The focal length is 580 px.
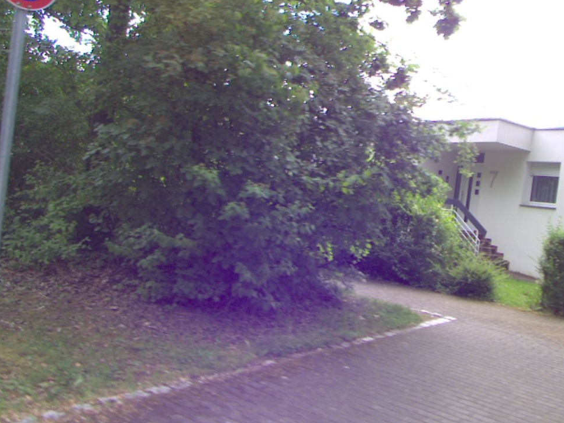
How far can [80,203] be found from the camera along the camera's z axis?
24.4 feet

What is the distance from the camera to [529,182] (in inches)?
629

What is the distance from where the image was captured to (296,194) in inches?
241

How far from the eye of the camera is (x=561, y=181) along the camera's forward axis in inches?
581

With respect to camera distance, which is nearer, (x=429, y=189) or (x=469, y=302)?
(x=429, y=189)

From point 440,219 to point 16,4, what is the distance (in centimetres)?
858

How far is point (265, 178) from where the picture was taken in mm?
5689

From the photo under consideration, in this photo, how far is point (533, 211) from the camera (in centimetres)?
1550

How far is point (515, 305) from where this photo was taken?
9564mm

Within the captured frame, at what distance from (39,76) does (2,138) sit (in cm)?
124

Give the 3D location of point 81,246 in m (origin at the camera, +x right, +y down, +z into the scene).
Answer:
(-2.81, 0.47, 8.65)

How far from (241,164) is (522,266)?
12.5 m

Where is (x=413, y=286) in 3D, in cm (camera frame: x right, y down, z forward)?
(250, 136, 1068)

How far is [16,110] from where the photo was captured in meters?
9.05

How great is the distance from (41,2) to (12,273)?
12.9 feet

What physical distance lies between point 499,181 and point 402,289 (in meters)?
8.14

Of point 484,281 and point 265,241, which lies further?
point 484,281

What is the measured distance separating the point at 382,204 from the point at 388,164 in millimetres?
703

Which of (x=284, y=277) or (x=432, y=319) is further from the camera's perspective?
(x=432, y=319)

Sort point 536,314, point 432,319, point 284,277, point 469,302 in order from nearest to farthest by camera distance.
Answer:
point 284,277, point 432,319, point 536,314, point 469,302

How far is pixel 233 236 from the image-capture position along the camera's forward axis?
234 inches

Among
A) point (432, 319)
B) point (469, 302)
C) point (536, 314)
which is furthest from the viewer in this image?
point (469, 302)

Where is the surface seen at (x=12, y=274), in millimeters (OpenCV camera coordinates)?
(-3078, 706, 7151)
